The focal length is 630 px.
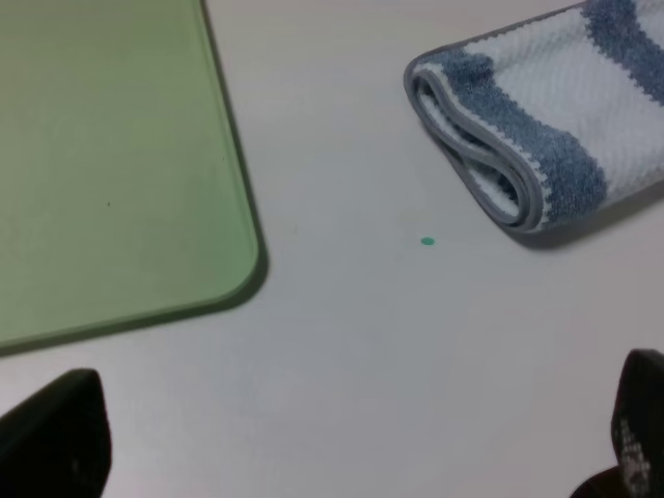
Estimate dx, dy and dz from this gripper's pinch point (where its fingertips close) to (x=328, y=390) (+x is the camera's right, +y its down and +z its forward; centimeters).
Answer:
(-0.8, 4.6, 22.5)

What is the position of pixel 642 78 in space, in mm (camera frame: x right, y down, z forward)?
(204, -117, 424)

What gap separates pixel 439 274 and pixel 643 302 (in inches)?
4.99

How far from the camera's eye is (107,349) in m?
0.352

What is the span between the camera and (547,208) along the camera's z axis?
0.363 meters

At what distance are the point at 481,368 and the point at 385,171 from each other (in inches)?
5.82

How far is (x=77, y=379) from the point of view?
0.372 feet

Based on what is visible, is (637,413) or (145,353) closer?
(637,413)

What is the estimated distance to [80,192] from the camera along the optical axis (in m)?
0.399

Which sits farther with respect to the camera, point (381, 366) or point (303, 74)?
point (303, 74)

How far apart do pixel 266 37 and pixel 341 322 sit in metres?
0.243

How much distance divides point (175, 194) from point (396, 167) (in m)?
0.148

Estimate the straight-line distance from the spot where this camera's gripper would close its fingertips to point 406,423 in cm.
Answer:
23.0

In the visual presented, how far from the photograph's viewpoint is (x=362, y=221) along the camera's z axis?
40.7cm

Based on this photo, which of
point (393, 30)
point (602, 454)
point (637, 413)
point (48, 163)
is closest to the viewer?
point (637, 413)

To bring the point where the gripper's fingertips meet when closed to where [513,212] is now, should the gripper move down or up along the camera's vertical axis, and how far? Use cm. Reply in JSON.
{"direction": "up", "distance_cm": 5.5}

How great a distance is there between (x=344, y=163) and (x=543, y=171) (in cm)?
13.2

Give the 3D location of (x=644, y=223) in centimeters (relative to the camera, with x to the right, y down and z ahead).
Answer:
(20.4, -2.0, 42.2)

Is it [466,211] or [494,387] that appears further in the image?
[466,211]

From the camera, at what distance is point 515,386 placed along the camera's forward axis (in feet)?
1.173

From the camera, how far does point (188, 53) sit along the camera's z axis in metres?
0.468

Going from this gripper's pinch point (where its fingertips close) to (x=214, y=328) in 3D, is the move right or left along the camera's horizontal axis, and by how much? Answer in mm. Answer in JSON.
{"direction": "left", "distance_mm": 74}

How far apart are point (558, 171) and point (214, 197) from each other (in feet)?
0.690

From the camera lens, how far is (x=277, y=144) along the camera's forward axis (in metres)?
0.434

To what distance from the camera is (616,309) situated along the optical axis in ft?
1.273

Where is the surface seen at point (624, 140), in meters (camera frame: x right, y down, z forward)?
(0.178, -0.070, 0.394)

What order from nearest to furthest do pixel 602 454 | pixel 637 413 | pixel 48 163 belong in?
pixel 637 413, pixel 602 454, pixel 48 163
